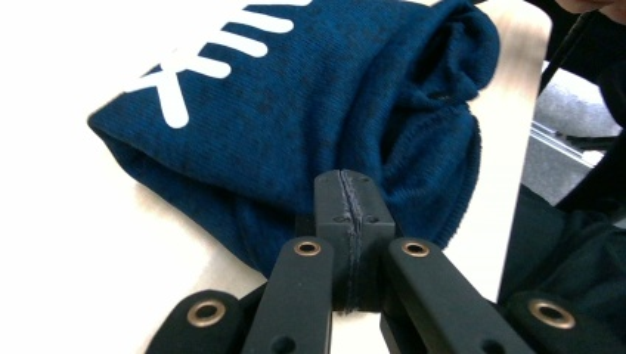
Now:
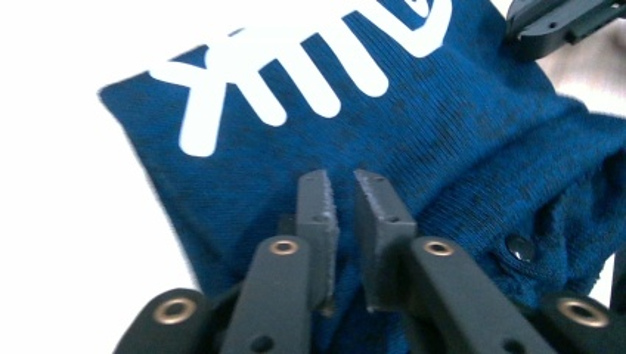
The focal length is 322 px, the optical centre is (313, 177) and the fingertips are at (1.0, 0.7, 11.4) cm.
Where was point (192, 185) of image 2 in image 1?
[190, 147]
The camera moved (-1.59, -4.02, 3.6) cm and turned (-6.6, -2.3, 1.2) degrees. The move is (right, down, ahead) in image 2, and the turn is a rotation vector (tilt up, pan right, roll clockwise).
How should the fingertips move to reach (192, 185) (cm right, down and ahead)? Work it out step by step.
In image 1: (190, 147)
Lens distortion: small
With the camera's turn undone = (190, 147) rotated by (6.6, 2.3, -1.2) degrees = (202, 112)
Parallax in y = 112 - 185 = -73 px
Pixels from centre = 112 - 177 = -65 px
Depth = (focal length * move down - pixels from centre * move ahead) / parallax = (322 * (-4.02) - (-65) * 3.6) / (-73) = (-1294.44 - (-234)) / (-73) = -1060.44 / (-73) = 14.5 cm
Right of the camera = (x - centre x) * depth / focal length = (192 - 313) * 14.5 / 322 = -5.4 cm
Down from the camera = (y - centre y) * depth / focal length = (185 - 177) * 14.5 / 322 = 0.4 cm
From the fingertips = (right, down, depth) - fingertips = (-5.4, 0.4, 14.5) - (1.0, 0.7, 11.4) = (-6.4, -0.3, 3.1) cm
Between the fingers? no
